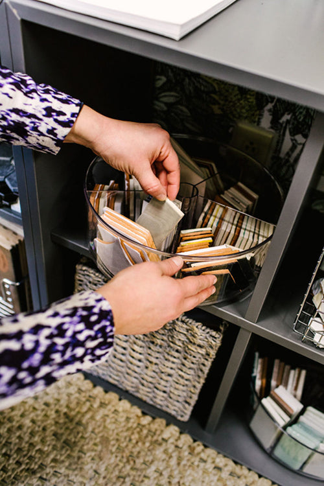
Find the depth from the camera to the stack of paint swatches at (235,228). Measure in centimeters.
90.7 cm
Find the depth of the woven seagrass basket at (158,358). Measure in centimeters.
103.1 cm
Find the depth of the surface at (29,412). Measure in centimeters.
110.7 cm
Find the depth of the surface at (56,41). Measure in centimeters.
85.7 cm
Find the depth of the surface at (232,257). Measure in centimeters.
84.5 cm
